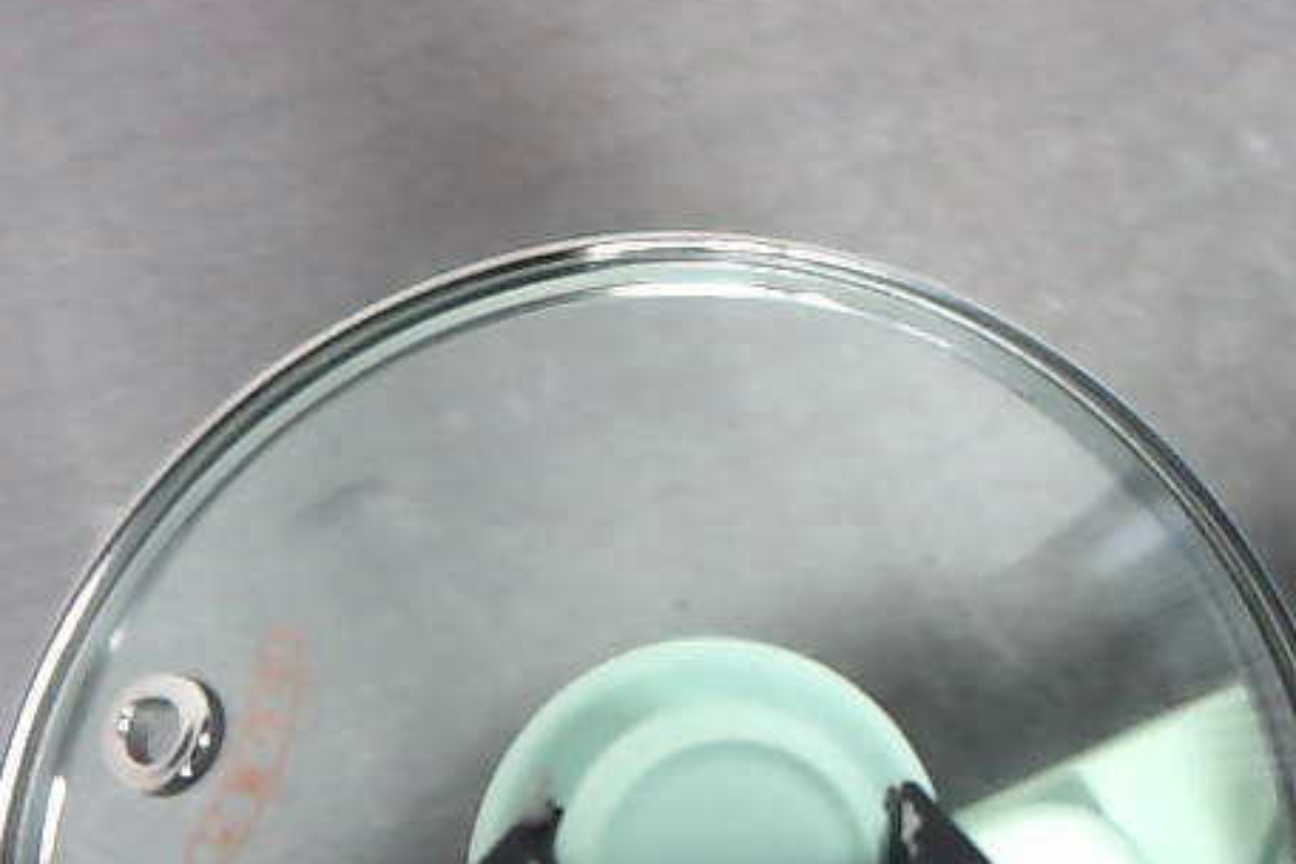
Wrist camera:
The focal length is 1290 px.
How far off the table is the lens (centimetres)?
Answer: ~37.3 cm
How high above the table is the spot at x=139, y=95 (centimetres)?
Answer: ~0.0 cm
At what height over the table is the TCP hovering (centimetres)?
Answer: ~24.7 cm
